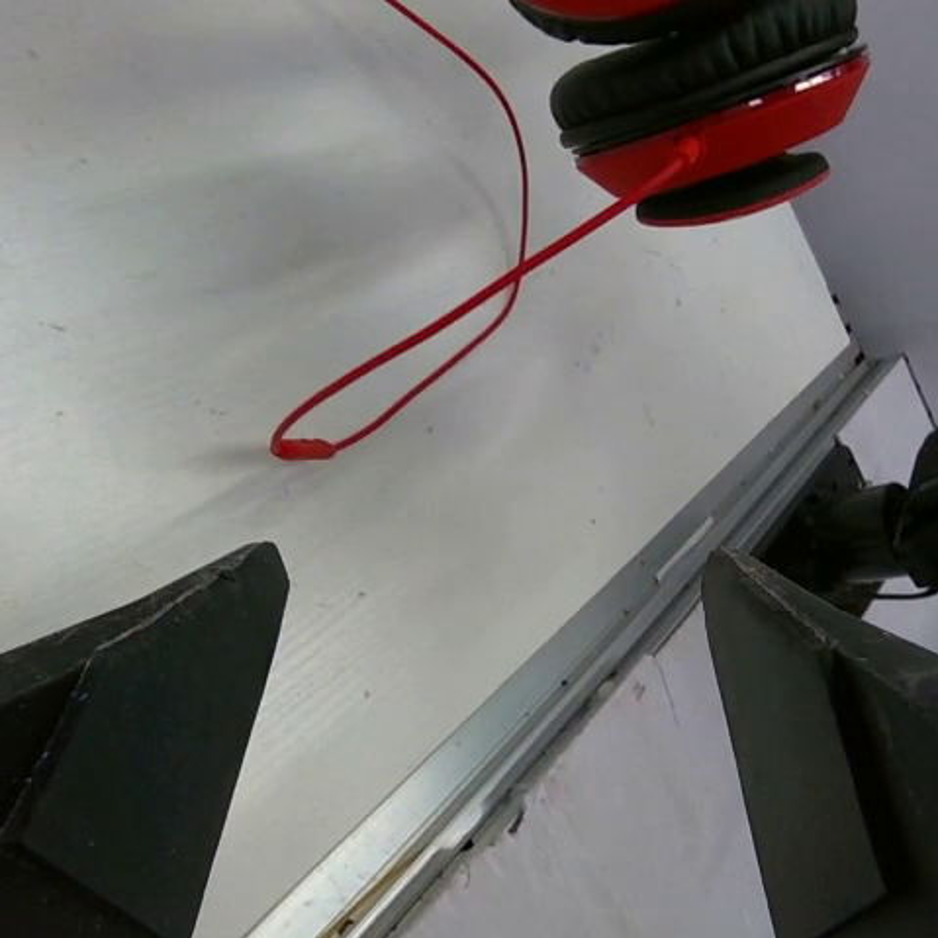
In which horizontal direction in the image must the soft black ear cushion located at column 749, row 187 be moved to line up with the gripper?
left
The headphones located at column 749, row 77 left or right of gripper?
right
